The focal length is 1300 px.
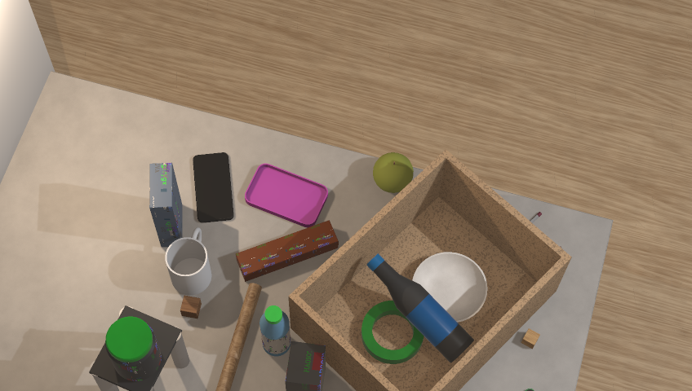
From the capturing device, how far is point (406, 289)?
2.315 meters

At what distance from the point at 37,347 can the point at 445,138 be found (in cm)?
137.3

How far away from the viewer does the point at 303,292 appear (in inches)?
88.24

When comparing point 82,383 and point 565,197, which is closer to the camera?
point 82,383

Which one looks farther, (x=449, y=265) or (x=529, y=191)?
(x=529, y=191)

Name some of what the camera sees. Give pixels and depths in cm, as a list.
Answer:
- mug (188, 264): 243.4 cm
- box (165, 203): 229.0 cm

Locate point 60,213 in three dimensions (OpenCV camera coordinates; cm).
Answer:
(-54.4, 3.3, 247.8)

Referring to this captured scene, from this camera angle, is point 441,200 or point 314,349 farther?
point 441,200

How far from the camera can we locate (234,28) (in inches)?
138.24

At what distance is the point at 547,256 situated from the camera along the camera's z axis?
2.314m

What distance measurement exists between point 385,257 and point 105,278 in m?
0.525

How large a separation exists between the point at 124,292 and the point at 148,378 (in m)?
0.272

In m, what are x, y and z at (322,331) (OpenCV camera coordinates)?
(-0.040, 0.232, 2.222)

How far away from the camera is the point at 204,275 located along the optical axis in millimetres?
2364

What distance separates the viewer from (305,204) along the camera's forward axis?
8.168 feet

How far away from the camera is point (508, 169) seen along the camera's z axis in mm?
3344

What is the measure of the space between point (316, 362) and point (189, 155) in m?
0.538

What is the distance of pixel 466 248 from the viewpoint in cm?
245.6
